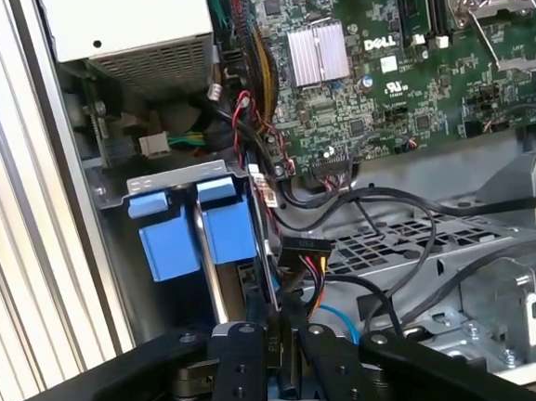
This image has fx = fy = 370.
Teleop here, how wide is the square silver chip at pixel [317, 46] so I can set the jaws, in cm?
Just about 4 cm.

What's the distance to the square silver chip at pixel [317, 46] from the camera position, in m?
About 0.29 m.

